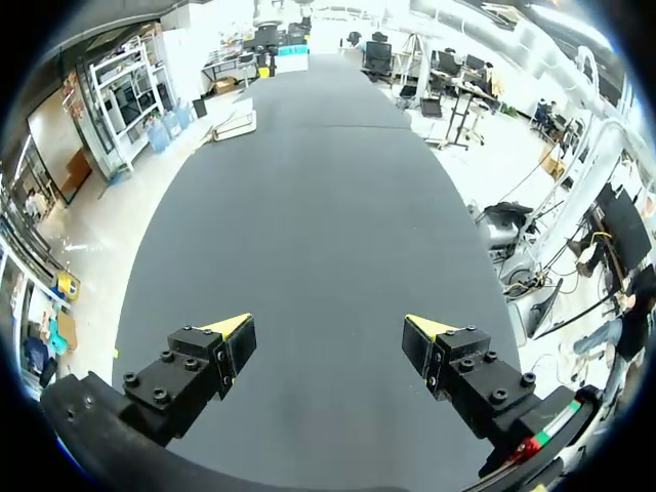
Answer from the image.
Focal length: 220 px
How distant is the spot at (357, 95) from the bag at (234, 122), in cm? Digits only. 53.3
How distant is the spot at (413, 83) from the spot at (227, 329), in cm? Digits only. 552.9
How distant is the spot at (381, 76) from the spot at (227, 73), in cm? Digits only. 368.8
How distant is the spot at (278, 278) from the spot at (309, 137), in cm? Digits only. 40.5
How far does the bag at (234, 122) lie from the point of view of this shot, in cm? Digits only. 54.3
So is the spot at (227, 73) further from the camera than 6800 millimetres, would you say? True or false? false
